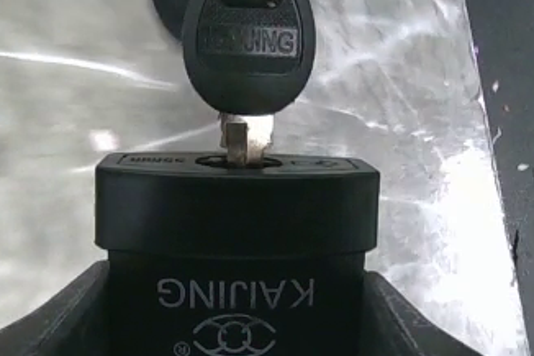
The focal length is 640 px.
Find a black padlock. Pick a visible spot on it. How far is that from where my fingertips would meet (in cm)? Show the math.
Where the fingertips would meet: at (246, 284), depth ≈ 14.9 cm
Black padlock: at (235, 286), depth ≈ 12.6 cm
Forward = object depth - fingertip depth = 12.6 - 14.9 = -2.3 cm
Right of the fingertips ≈ -0.1 cm
Down from the fingertips ≈ -0.2 cm
Distance = √(forward² + right² + down²) = √((-2.3)² + (-0.1)² + (-0.2)²) = 2.3 cm
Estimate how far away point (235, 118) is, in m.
0.13
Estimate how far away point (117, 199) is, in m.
0.13
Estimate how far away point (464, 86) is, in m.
0.22
